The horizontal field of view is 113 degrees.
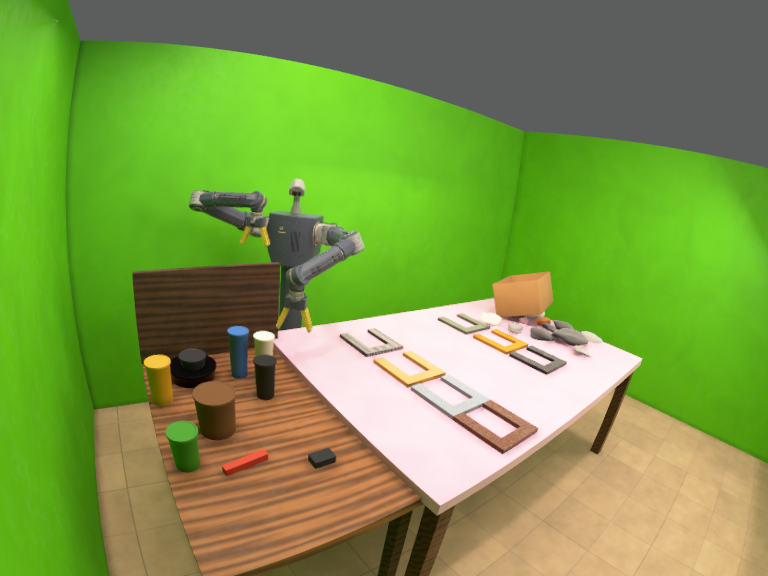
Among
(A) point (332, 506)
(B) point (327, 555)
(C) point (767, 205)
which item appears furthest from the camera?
(C) point (767, 205)

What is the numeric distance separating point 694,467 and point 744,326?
1.259m

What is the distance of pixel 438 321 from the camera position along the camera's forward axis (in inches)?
99.31

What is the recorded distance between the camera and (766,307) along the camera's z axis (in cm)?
213.3

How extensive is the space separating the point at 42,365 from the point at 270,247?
146.0cm

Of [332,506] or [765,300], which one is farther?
[765,300]

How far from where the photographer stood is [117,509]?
1450 millimetres

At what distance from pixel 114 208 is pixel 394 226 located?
2176 mm

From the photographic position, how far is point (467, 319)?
8.439 feet

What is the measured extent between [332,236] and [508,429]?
1292 millimetres

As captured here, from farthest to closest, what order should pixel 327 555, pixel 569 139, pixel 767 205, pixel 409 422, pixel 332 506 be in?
pixel 569 139
pixel 767 205
pixel 327 555
pixel 409 422
pixel 332 506

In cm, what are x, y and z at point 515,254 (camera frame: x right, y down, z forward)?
(149.8, -38.2, 427.3)

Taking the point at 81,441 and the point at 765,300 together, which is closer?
the point at 81,441

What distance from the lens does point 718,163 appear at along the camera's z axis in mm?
2368

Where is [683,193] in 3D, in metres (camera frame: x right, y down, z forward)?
(2.655, -0.838, 2.686)

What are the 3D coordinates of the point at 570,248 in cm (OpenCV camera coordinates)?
(192.4, -40.7, 370.8)

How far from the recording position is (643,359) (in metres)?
3.122

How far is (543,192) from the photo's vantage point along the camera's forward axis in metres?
3.894

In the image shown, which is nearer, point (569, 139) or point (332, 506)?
point (332, 506)

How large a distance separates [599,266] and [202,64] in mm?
3769

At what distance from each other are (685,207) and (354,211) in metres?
2.913

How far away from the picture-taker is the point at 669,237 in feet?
9.347

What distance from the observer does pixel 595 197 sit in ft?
11.208
